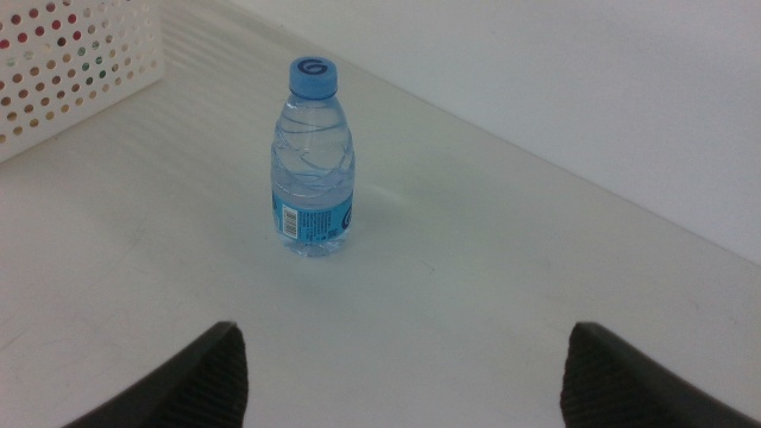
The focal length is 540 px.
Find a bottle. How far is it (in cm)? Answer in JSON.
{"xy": [315, 161], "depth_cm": 38.1}
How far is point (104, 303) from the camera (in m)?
0.41
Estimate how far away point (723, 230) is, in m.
0.52
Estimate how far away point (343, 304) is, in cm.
42.9
